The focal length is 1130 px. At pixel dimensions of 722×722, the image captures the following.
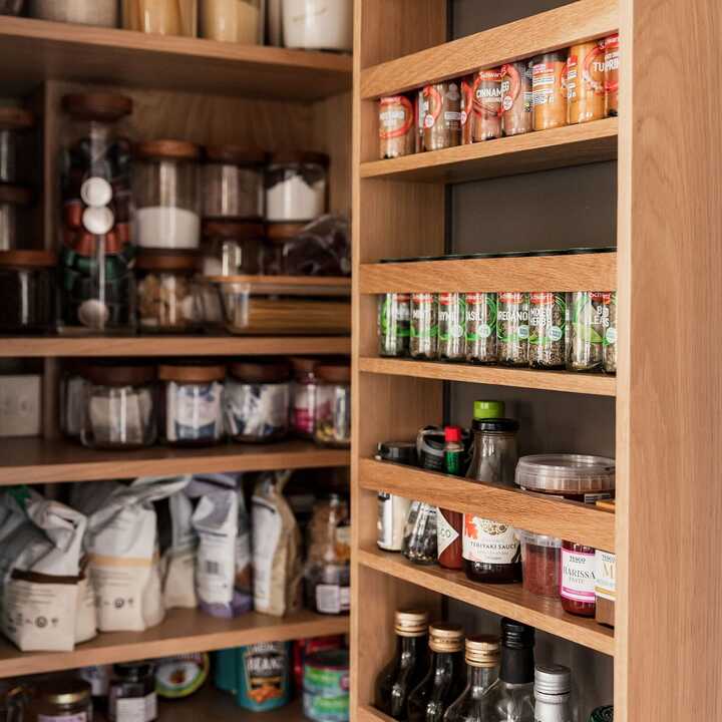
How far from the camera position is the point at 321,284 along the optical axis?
201 cm

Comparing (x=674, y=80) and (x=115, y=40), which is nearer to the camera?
(x=674, y=80)

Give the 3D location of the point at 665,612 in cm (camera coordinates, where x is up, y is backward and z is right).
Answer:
(-26, -118, 32)

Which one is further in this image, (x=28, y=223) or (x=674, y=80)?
(x=28, y=223)

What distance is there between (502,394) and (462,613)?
14.3 inches

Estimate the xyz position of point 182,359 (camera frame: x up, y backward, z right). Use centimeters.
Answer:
(0, -204, -32)

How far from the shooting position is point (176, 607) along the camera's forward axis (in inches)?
79.2

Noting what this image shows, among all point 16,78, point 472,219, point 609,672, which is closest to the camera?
point 609,672

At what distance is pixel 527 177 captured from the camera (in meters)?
1.59

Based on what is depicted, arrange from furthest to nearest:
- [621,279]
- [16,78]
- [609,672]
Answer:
1. [16,78]
2. [609,672]
3. [621,279]

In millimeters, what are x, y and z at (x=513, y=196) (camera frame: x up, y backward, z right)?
(237, -1622, 219)

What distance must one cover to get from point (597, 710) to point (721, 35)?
78 cm

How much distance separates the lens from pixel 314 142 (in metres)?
2.30

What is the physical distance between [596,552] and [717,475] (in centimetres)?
16

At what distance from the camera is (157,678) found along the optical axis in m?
2.08

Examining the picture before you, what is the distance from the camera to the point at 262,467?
192 centimetres

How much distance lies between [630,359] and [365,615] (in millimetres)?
715

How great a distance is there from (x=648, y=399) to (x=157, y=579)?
1.06m

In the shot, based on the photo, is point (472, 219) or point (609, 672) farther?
point (472, 219)

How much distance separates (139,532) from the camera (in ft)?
6.23

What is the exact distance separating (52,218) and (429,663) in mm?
1048

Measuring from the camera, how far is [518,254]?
1.36 meters

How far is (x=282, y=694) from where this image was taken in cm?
206
